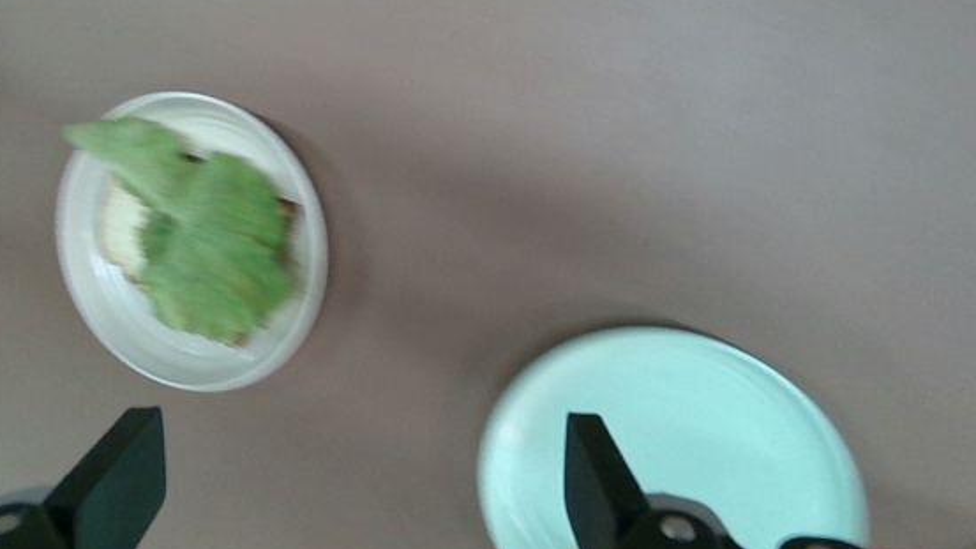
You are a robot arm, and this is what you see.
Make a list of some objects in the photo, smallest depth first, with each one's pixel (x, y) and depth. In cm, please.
1. green lettuce leaf: [212, 239], 42.6 cm
2. bread slice: [122, 216], 47.0 cm
3. white plate: [117, 313], 47.6 cm

